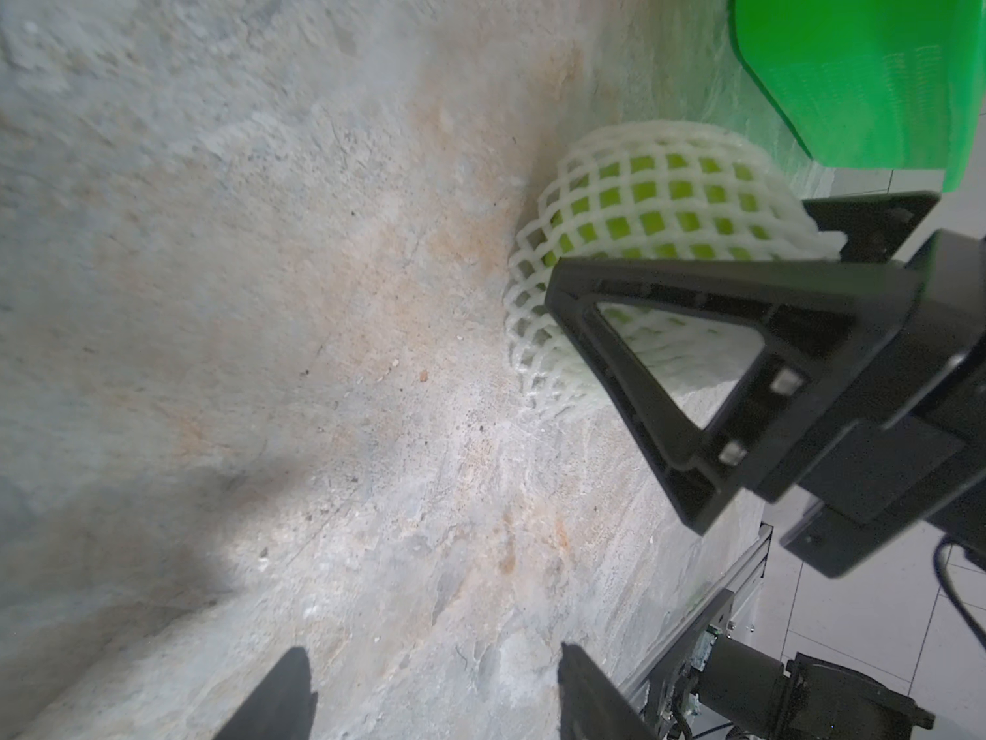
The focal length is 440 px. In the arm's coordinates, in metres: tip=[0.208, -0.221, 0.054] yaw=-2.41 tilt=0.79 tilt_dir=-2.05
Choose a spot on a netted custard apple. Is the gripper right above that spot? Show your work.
Netted custard apple: at (643, 196)
Spot straight below the gripper: (338, 576)
Offset right in the image ≈ 0.089 m
Offset up in the image ≈ 0.102 m
Image right, in the arm's axes = (cos(yaw), sin(yaw)) = (cos(-2.41), sin(-2.41)) = (-0.744, -0.668)
Image up, in the arm's axes = (-sin(yaw), cos(yaw)) = (0.668, -0.744)
Move = offset right * image right + offset up * image up = 0.089 * (-0.744, -0.668) + 0.102 * (0.668, -0.744) = (0.002, -0.135) m
Target = tip + move = (0.208, -0.221) + (0.002, -0.135) = (0.210, -0.356) m
Distance to move = sqrt(0.002^2 + (-0.135)^2) = 0.135 m
Lined up (within 0.02 m)? 0.135 >= 0.02, so no
